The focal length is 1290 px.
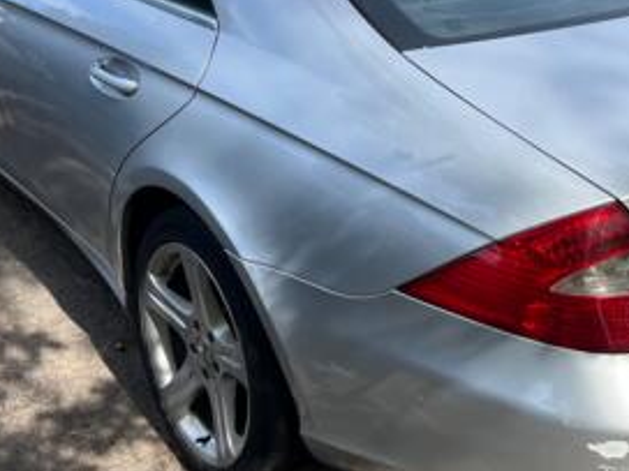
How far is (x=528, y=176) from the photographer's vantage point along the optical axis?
2.23m

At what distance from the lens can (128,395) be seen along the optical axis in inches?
144

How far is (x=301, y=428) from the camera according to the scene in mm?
2727

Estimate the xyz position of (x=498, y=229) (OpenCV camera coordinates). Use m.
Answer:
(0.32, -0.01, 2.21)

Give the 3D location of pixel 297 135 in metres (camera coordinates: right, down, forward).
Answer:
(-0.03, -0.20, 2.59)

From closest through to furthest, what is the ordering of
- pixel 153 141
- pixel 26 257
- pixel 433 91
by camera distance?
pixel 433 91 → pixel 153 141 → pixel 26 257

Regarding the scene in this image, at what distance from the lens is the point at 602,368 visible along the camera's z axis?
2.19 meters

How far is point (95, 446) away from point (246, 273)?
974 millimetres

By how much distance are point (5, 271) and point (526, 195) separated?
2562 millimetres

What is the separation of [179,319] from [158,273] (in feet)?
0.41

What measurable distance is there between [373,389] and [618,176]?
2.09ft

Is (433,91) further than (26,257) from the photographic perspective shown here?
No

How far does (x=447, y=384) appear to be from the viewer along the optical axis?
2331mm

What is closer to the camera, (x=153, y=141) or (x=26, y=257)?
(x=153, y=141)

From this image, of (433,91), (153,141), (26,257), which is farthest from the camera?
(26,257)

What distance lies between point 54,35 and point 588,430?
1.98 meters

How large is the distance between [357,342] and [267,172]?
422 mm

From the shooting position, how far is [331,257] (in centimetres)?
248

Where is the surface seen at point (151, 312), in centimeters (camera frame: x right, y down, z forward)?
(-40, 19, 329)

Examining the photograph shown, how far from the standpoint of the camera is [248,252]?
2.66 meters

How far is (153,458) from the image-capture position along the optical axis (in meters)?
3.37

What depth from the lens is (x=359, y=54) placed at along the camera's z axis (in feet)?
8.50
